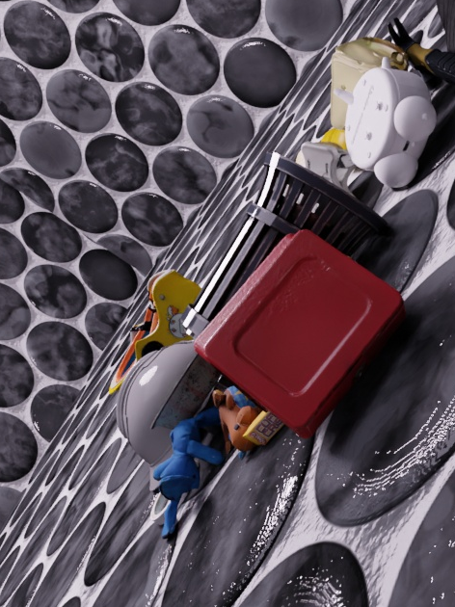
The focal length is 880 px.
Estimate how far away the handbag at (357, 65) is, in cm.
120.7
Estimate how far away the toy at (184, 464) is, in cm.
106.2
